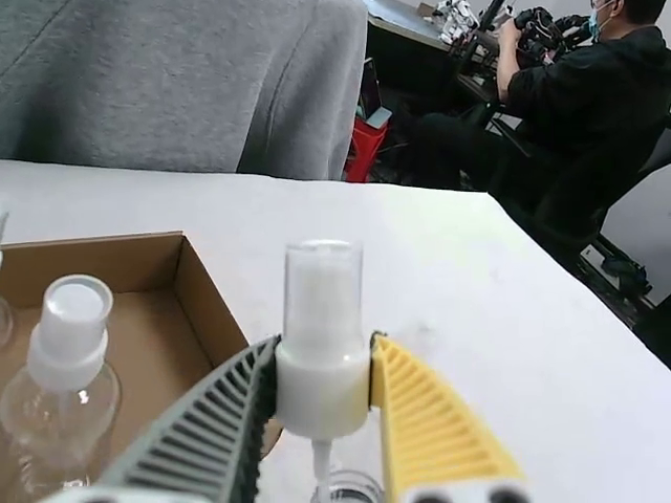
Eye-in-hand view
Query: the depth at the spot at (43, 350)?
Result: 15.7 centimetres
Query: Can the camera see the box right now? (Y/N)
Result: Y
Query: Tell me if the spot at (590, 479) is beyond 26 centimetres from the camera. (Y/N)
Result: Y
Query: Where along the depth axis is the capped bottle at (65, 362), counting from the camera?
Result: 16.0 centimetres
